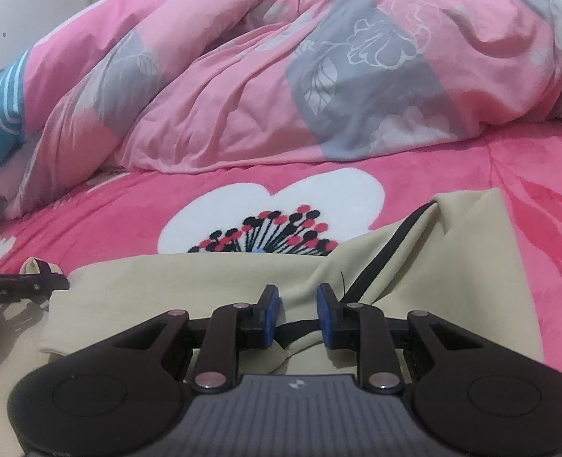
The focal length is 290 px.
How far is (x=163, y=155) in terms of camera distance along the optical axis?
38.7cm

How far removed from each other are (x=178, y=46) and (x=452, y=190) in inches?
17.44

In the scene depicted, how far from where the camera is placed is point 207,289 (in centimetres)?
15.4

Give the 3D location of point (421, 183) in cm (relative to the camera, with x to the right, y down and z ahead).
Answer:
(11.5, -3.7, 22.0)

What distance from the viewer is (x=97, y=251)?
0.888 feet

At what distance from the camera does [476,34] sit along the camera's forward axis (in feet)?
0.667

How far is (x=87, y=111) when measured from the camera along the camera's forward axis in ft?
1.259

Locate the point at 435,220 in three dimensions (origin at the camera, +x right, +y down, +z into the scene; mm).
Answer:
(74, -4, 128)

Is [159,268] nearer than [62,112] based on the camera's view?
Yes

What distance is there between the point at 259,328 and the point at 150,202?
0.911 ft

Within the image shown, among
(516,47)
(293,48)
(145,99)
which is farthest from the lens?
(145,99)

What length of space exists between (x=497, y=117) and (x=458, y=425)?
0.316 metres

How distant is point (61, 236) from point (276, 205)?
31.8 centimetres

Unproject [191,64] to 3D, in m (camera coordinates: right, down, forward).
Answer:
(-0.149, -0.265, 0.410)

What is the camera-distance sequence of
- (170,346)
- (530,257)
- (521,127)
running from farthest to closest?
(521,127) > (530,257) > (170,346)

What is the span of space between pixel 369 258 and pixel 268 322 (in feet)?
0.224

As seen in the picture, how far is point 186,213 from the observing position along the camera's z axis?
0.275 m

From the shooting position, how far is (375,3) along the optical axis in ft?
0.834

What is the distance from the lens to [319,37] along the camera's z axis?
0.307 metres

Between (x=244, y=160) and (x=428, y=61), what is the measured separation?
21.9 centimetres

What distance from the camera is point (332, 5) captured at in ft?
1.180

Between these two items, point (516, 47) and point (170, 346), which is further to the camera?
point (516, 47)

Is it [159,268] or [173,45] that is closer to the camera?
[159,268]
